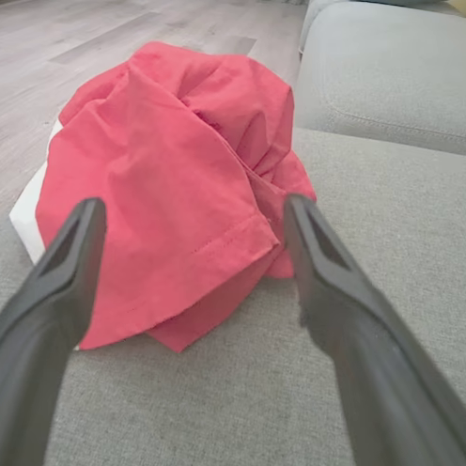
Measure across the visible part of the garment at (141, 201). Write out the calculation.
Actual size: about 16.5 cm
Edge pixels: (37, 225), (302, 166)
Size in pixels = sqrt((302 - 37)^2 + (225 - 166)^2) = 271 px
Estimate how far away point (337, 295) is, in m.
0.074
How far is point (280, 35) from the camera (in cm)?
262.5
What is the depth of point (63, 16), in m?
2.543
